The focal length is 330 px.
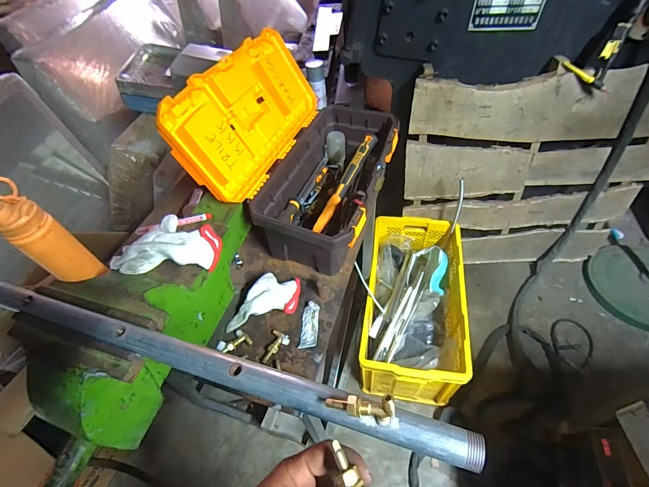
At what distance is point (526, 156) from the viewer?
1.218 m

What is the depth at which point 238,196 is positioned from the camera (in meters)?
0.660

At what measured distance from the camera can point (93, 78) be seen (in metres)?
1.824

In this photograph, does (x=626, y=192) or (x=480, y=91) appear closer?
(x=480, y=91)

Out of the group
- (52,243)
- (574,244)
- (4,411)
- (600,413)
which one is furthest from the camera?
(574,244)

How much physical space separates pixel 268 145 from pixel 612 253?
69.66 inches

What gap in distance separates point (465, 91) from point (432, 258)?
60.4 cm

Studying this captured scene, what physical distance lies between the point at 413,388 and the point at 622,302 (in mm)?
1079

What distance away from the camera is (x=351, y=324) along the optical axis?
1.357 metres

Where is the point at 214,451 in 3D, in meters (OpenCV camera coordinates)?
(-0.391, 0.742, 1.173)

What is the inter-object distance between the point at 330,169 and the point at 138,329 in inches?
24.15

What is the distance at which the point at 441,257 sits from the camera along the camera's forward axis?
1.278 metres

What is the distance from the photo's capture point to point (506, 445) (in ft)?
3.724

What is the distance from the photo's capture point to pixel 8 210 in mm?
531

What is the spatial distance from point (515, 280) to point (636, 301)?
498mm

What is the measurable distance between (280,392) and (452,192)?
1.193m

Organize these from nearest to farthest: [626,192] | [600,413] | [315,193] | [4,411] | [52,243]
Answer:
1. [52,243]
2. [315,193]
3. [4,411]
4. [600,413]
5. [626,192]

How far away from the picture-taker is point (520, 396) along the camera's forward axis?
1255 mm

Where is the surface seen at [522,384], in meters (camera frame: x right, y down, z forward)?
(0.764, 0.547, 1.276)

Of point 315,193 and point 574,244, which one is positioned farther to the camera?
point 574,244

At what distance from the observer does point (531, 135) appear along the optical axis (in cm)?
116.8

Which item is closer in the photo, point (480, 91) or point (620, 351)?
point (480, 91)

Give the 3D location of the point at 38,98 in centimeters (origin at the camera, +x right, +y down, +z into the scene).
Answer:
(-139.5, -70.8, 160.3)
